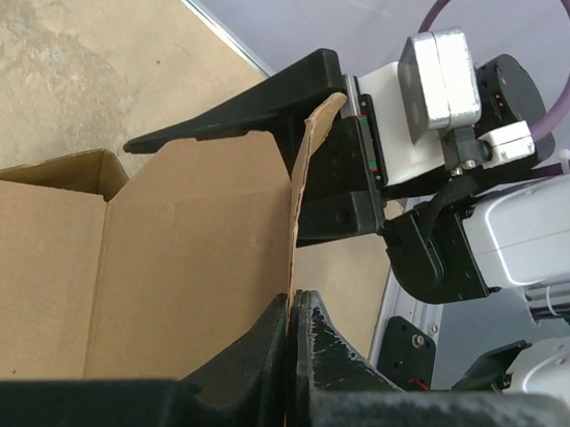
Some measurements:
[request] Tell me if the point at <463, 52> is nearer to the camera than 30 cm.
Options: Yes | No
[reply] Yes
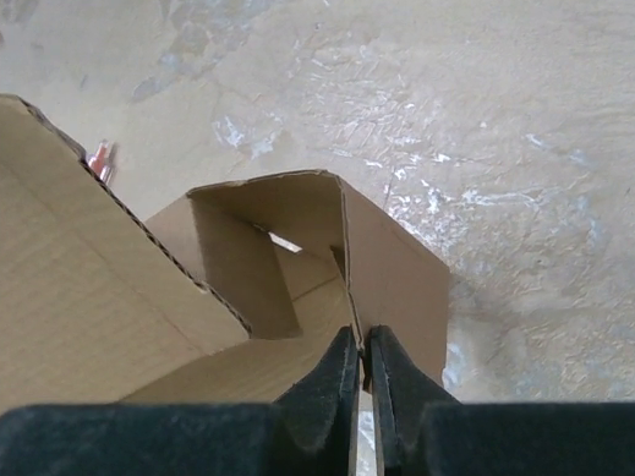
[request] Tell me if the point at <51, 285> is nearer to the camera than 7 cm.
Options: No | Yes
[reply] No
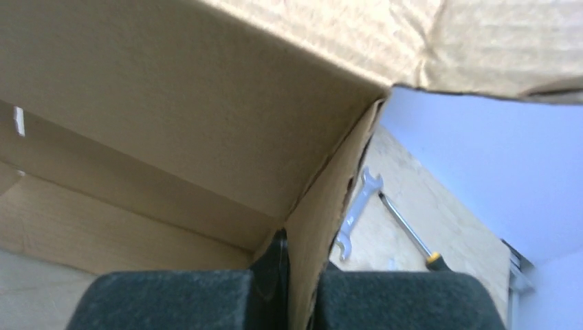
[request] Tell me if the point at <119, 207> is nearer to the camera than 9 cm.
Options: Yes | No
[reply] No
